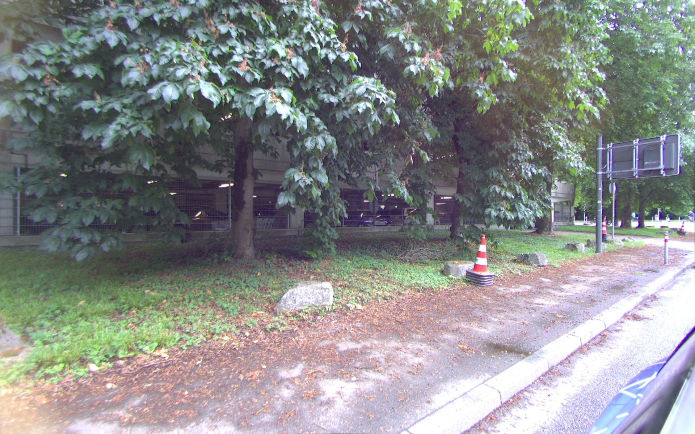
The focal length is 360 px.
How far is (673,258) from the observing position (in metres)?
11.7

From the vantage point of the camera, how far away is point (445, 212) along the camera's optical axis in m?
19.4

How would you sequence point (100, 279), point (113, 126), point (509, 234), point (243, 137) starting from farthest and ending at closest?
point (509, 234) > point (243, 137) > point (100, 279) > point (113, 126)

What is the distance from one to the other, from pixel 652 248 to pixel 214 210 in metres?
17.1

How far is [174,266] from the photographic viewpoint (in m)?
6.21

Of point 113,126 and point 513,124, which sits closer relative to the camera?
point 113,126

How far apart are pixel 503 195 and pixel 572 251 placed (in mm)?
5475

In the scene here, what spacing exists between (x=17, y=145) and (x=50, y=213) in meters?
0.78

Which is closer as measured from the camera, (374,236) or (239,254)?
(239,254)

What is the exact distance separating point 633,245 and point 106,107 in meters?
19.5

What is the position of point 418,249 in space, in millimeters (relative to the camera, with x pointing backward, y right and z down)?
(-10269, 2172, 998)

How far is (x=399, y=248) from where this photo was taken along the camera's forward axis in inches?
374

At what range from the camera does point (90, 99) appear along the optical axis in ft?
11.0

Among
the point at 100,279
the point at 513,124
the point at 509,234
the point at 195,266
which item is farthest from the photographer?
the point at 509,234

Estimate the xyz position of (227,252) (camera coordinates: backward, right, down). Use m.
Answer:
(-6.89, -2.21, 0.74)

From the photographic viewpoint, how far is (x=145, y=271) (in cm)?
580

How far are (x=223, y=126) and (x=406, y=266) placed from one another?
5143 millimetres

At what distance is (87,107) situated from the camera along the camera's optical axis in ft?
10.6

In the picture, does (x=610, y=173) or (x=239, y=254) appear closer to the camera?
(x=239, y=254)

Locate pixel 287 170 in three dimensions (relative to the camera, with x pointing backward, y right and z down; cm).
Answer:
(-361, -56, -41)

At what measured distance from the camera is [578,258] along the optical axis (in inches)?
428

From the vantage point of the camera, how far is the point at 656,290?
7001 mm

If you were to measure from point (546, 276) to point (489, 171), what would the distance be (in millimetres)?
2564
